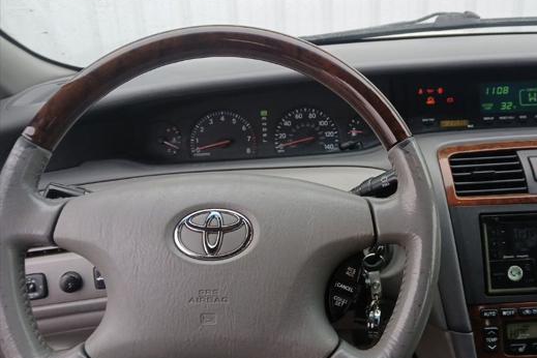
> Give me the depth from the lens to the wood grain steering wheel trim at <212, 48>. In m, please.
0.87 m.
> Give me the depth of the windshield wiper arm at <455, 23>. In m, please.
1.23 m.
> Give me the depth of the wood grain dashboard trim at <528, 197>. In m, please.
1.10 m.
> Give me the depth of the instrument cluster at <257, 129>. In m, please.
1.23 m.
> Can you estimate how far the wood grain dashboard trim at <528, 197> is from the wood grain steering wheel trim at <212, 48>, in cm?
46 cm.
